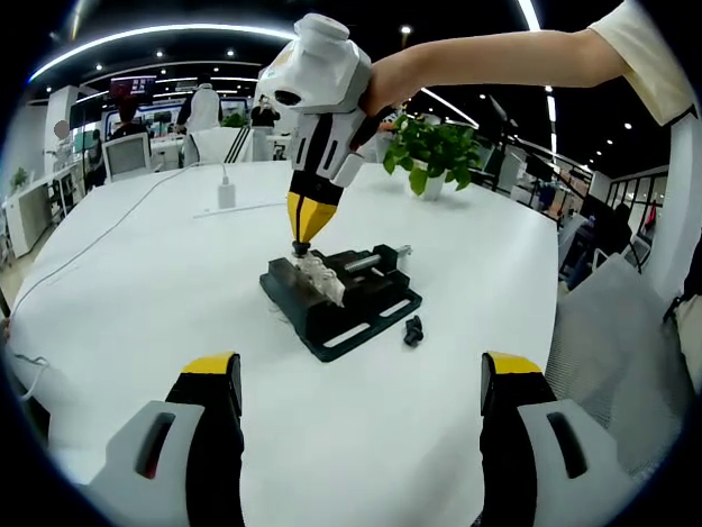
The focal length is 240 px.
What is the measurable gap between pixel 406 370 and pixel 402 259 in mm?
214

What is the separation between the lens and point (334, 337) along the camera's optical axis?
215 mm

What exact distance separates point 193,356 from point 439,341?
24.1 cm

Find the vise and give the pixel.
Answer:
(366,320)

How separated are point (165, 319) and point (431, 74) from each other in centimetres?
35.1

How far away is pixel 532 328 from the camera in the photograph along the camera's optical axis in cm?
25.9

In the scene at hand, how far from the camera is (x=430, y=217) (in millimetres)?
606

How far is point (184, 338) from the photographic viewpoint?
17.5 centimetres

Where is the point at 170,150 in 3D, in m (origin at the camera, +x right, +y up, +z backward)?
(-1.896, 1.150, -1.729)

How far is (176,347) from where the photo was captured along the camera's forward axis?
0.537 feet

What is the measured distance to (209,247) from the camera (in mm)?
314

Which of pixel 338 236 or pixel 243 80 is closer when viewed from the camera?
pixel 338 236

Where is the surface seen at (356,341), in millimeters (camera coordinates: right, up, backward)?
(5, -72, -214)

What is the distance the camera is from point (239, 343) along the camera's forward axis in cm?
19.0

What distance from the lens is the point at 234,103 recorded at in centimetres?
420.2

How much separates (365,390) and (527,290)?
1.190 feet

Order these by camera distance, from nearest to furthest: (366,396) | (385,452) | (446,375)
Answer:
(385,452) → (366,396) → (446,375)

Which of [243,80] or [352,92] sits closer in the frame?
[352,92]
